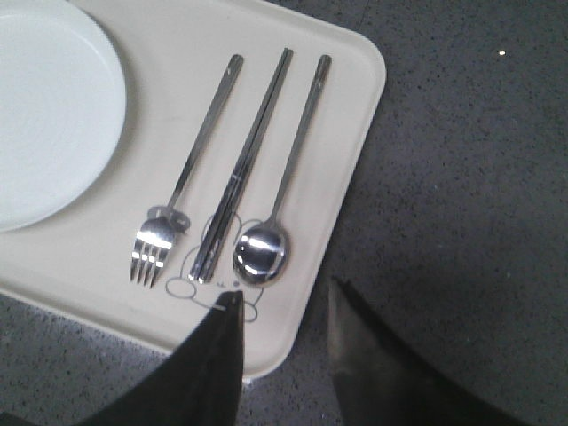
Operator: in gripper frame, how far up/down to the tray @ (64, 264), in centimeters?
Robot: For the arm to point straight at the tray @ (64, 264), its up/down shift in gripper coordinates is 7.8 cm down.
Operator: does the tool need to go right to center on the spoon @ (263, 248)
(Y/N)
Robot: N.
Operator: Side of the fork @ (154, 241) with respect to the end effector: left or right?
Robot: To grasp the fork @ (154, 241), the jaws have to slide left.
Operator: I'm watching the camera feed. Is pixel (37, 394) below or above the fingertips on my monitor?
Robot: In the shot, pixel (37, 394) is below the fingertips.
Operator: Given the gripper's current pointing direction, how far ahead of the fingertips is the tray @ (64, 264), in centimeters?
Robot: Along the gripper's pointing direction, the tray @ (64, 264) lies ahead of the fingertips by 17.5 cm.
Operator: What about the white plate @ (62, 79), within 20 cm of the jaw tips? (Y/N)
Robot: N.
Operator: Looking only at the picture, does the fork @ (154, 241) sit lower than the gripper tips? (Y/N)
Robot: N.
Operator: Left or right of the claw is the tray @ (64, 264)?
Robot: Aligning the TCP with the tray @ (64, 264) requires a shift to the left.
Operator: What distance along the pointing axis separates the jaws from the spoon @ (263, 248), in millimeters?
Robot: To be level with the spoon @ (263, 248), the gripper must still advance 181 mm.
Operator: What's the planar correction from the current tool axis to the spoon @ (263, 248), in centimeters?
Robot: The sideways and vertical offset from the gripper's axis to the spoon @ (263, 248) is 1.7 cm left and 6.8 cm down.
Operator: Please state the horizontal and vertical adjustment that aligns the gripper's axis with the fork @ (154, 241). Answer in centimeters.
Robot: The alignment correction needed for the fork @ (154, 241) in the end effector's frame is 9.3 cm left and 6.3 cm down.
